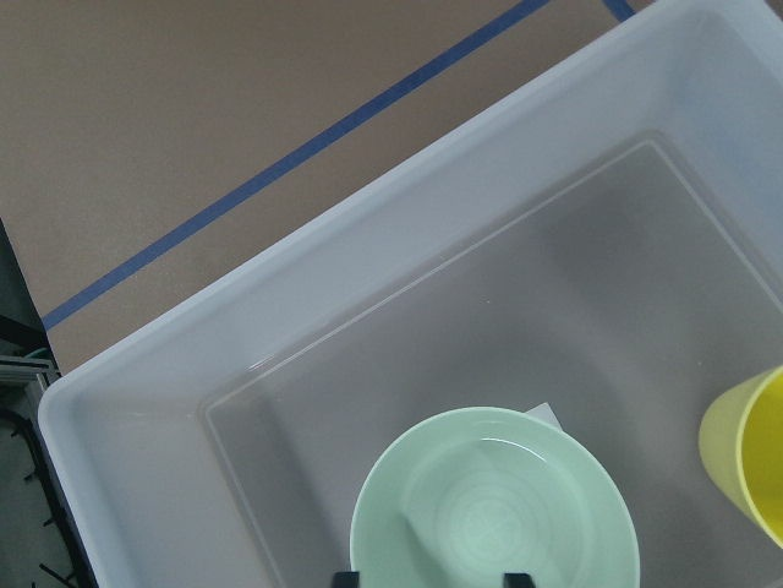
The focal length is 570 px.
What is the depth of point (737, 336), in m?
0.273
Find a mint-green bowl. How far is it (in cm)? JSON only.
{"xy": [482, 493], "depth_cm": 28.1}
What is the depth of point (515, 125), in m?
0.228
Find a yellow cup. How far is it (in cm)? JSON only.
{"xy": [740, 434], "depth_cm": 19.2}
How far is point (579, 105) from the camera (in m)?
0.241
